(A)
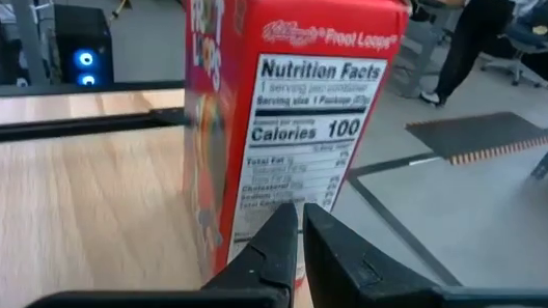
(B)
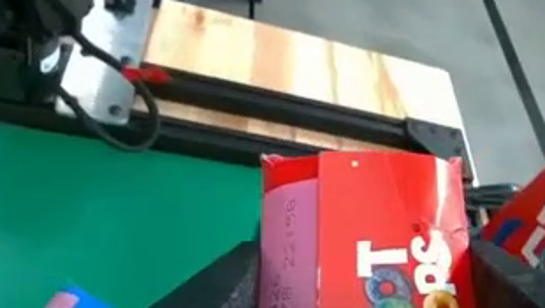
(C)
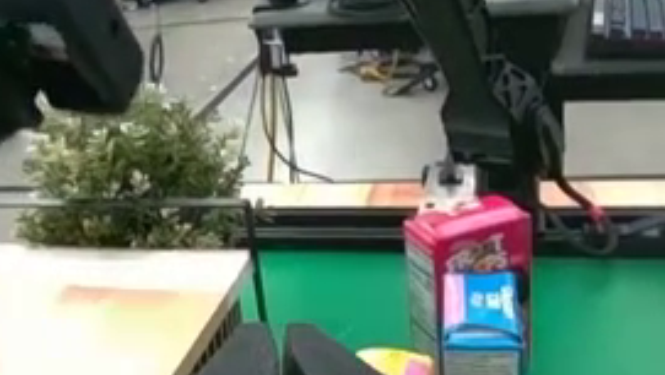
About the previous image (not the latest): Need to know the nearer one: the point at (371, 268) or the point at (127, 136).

point at (371, 268)

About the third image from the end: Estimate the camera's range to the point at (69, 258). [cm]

14

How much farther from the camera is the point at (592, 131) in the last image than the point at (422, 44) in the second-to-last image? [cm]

124

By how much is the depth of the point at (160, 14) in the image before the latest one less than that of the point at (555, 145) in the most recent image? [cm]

20

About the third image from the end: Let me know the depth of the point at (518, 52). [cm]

357

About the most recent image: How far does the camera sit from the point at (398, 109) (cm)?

388

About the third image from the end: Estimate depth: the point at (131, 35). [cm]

294

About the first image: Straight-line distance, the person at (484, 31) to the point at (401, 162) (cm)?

148

